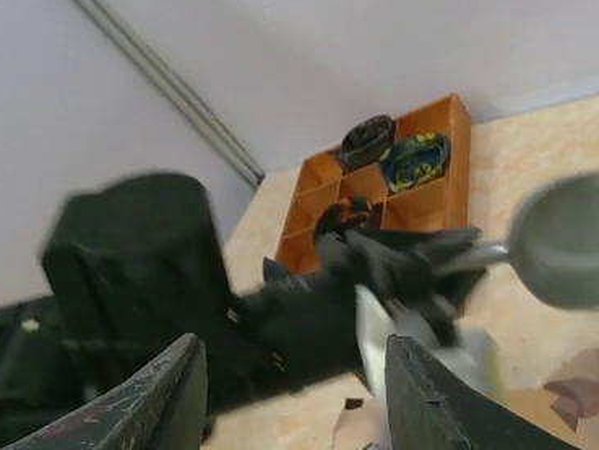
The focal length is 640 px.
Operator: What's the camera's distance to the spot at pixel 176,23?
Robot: 1.013 meters
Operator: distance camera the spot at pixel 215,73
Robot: 1.065 meters
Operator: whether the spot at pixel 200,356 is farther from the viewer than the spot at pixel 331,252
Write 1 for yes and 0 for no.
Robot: 0
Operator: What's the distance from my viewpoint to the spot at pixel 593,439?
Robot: 0.420 meters
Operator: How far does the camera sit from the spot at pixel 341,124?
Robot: 1.027 meters
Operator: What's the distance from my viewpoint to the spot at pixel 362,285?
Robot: 0.290 meters
